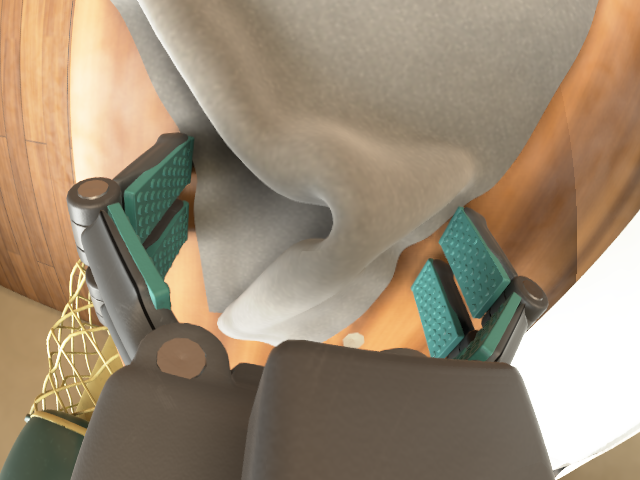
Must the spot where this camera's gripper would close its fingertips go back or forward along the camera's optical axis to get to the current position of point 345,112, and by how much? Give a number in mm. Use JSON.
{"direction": "back", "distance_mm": 34}

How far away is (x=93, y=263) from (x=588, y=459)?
1.196 feet

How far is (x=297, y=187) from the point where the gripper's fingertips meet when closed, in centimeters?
5.0

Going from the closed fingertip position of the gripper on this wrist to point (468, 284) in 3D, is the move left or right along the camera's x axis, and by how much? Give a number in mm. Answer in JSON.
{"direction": "right", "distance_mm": 57}

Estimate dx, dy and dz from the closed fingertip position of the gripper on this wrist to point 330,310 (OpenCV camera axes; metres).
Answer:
(0.006, 0.039, 0.010)

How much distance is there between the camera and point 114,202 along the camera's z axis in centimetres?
7.3

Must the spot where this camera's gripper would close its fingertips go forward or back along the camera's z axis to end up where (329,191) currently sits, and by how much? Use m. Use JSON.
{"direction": "back", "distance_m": 0.055}

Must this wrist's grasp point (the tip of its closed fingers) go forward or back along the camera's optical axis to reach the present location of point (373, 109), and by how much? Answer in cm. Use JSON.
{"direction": "back", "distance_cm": 3.1}

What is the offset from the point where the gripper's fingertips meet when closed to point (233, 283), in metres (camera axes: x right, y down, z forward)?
(-0.042, 0.029, 0.022)

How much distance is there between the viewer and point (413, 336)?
18.9cm

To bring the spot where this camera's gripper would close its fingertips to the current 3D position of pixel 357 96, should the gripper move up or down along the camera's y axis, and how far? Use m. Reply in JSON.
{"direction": "up", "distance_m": 0.041}

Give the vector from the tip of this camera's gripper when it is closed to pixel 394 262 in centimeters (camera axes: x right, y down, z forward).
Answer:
(3.4, 1.7, 0.8)

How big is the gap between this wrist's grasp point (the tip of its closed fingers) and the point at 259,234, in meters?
0.026

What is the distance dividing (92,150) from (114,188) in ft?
0.224

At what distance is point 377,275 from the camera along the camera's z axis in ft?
0.459

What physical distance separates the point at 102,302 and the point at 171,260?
41mm

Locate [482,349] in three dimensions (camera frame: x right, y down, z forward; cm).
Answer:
(3.9, 2.6, 6.8)

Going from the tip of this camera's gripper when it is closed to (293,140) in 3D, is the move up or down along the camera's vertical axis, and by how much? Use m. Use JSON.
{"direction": "up", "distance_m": 0.019}

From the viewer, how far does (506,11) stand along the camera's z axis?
8.0 centimetres

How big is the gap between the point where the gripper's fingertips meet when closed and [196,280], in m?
0.075
